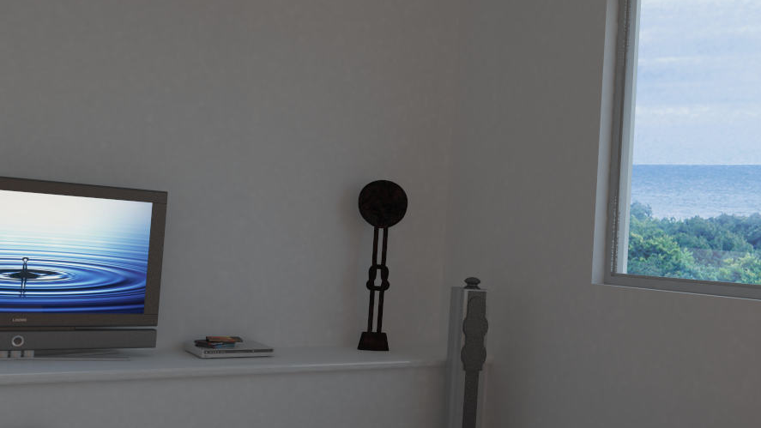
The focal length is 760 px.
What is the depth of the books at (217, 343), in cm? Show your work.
Endpoints: (194, 342), (234, 345)
True span ≈ 23.7 cm
Span in pixels = sqrt((234 - 194)^2 + (345 - 342)^2) = 40 px
Distance = focal length * true span / span in pixels = 760 * 23.7 / 40 = 450.3 cm
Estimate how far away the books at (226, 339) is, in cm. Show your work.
Endpoints: (205, 339), (242, 339)
True span ≈ 21.7 cm
Span in pixels = 242 - 205 = 37 px
Distance = focal length * true span / span in pixels = 760 * 21.7 / 37 = 445.7 cm
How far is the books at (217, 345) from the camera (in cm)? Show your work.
Endpoints: (194, 344), (234, 346)
True span ≈ 23.3 cm
Span in pixels = sqrt((234 - 194)^2 + (346 - 344)^2) = 40 px
Distance = focal length * true span / span in pixels = 760 * 23.3 / 40 = 442.7 cm
